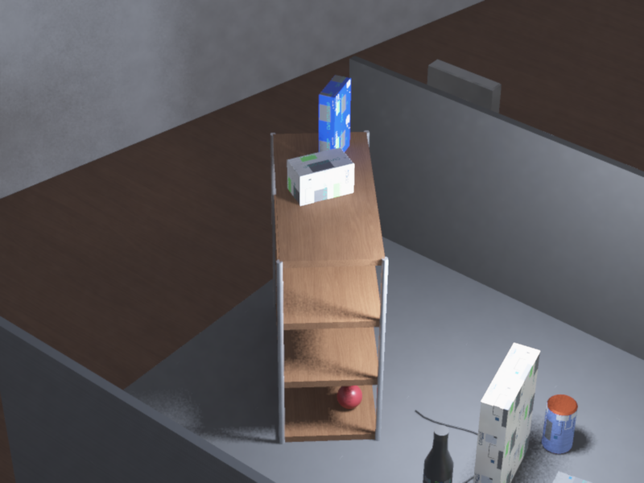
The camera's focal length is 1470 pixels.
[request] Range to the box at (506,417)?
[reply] 9.5 feet
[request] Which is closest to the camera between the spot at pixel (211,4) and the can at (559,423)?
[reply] the can at (559,423)
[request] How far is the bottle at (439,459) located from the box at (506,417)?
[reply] 0.5 feet
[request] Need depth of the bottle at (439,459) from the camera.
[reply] 9.6 feet
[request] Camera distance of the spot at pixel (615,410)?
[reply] 10.8 feet
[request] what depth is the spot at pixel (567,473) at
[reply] 10.3 feet
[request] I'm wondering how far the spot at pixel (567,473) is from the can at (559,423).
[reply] 0.4 feet
